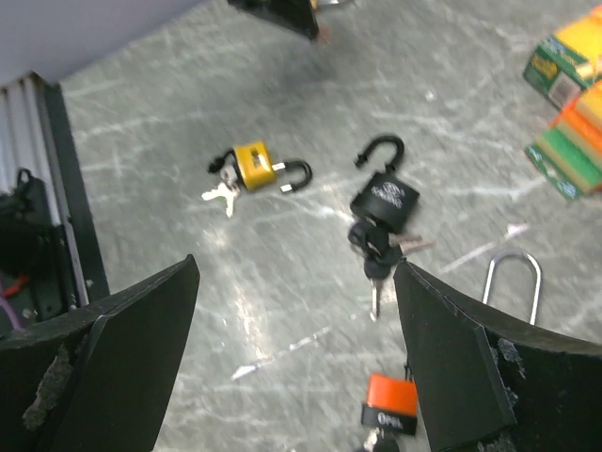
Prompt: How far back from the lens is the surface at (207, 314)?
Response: 39.1 cm.

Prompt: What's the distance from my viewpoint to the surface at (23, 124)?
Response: 54.1 cm.

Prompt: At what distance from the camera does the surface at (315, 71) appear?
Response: 46.9 cm.

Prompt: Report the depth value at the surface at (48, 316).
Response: 41.5 cm.

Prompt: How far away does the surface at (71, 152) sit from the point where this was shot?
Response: 51.2 cm.

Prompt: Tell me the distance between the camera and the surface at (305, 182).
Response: 41.5 cm.

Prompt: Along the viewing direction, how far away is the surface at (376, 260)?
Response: 36.3 cm.

